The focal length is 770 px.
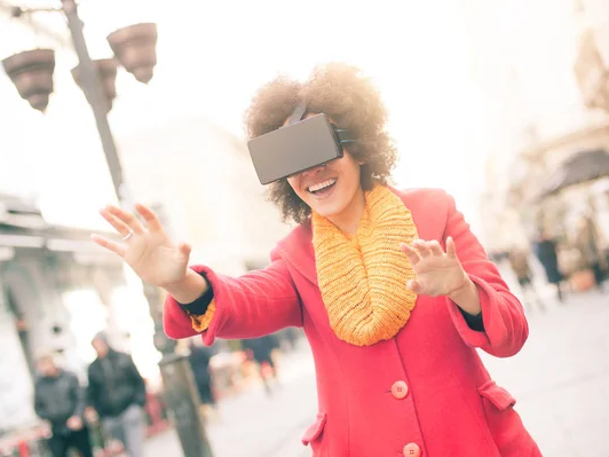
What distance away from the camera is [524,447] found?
2229 mm

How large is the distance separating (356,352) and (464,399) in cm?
33

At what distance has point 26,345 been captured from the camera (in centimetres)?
1514

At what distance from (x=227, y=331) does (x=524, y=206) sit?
43538 mm

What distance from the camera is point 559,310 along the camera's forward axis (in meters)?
14.0

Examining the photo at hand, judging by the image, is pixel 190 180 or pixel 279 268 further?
pixel 190 180

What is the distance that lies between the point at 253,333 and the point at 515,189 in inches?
1623

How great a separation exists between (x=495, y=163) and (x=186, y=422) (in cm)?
5579

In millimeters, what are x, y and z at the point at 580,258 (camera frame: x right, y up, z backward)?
(5684, -612, -15827)

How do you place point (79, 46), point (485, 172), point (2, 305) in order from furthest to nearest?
point (485, 172), point (2, 305), point (79, 46)

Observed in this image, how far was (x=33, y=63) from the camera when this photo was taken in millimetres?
6205

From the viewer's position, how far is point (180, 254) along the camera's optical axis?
2.08m

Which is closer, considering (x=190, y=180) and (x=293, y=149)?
(x=293, y=149)

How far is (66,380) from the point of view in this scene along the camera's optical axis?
347 inches

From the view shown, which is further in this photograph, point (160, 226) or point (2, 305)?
point (2, 305)

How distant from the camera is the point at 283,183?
108 inches

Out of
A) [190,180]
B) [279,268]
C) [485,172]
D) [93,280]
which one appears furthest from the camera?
[485,172]

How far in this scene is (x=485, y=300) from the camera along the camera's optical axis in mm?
1964

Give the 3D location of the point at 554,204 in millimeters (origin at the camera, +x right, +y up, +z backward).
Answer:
(9637, 927, -29649)

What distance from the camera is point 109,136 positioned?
6.22 m

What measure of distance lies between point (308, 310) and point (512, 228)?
6993cm

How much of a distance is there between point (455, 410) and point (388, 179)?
82 centimetres

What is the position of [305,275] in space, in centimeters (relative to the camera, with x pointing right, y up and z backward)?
(0, -14, -237)
